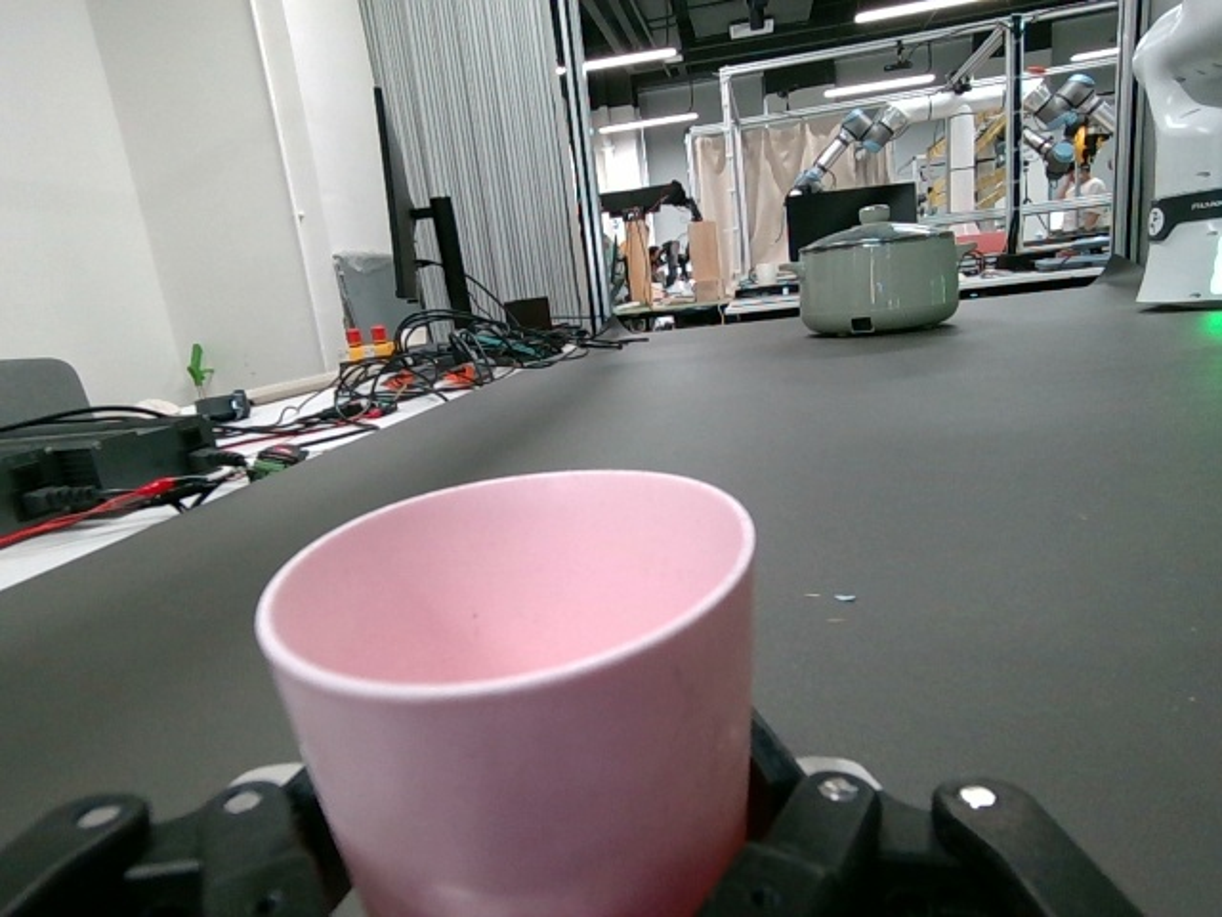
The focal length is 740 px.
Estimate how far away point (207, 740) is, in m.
0.222
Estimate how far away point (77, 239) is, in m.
2.406
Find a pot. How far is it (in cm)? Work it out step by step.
Location: (881, 276)
Edges: (800, 277), (957, 260)
Apparent span = sqrt((957 - 800)**2 + (277 - 260)**2) = 158 px
Actual span ~ 23.3 cm
Distance = focal length * actual span / apparent span = 740 * 23.3 / 158 = 109.1 cm
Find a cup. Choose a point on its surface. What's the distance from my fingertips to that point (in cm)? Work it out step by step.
Where the fingertips would meet: at (570, 746), depth ~ 16.4 cm
Cup: at (510, 658), depth ~ 13.4 cm
Ahead = object depth - fingertip depth = 13.4 - 16.4 = -3.0 cm
Right of the fingertips ~ -0.9 cm
Down from the fingertips ~ -2.7 cm
Total distance = sqrt(ahead**2 + right**2 + down**2) = sqrt((-3.0)**2 + (-0.9)**2 + (-2.7)**2) = 4.1 cm
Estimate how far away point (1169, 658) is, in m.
0.203
